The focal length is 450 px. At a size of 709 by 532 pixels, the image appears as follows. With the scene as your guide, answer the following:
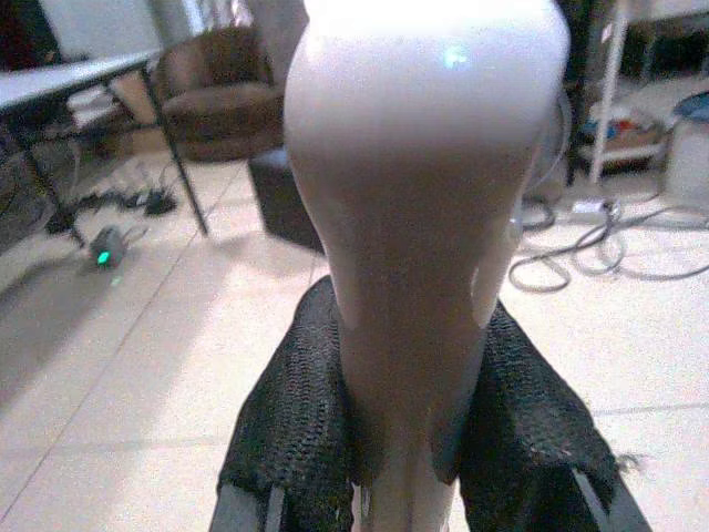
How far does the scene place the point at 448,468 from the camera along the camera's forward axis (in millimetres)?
72

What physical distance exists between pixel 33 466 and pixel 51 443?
50 millimetres

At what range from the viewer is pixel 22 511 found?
2.798 feet

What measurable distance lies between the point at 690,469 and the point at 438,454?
3.042ft

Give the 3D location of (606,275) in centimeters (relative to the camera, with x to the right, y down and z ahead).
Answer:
(64.9, 1.7, 118.1)

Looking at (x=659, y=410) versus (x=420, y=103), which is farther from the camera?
(x=659, y=410)

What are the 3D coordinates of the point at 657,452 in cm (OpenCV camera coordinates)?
(51.8, 31.8, 78.3)

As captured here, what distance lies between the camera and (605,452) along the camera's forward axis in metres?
0.061

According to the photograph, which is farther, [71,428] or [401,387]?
[71,428]

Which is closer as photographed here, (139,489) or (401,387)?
(401,387)

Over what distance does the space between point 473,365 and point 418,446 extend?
0.014 meters

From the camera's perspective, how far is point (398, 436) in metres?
0.060

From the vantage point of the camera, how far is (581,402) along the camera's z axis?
0.069 meters

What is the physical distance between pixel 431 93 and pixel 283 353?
0.142 feet

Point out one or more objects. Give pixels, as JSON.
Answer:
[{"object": "broom handle", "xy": [427, 200]}]

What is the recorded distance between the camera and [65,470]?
908mm

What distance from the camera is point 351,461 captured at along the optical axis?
60mm

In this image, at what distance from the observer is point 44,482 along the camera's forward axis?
2.932 ft
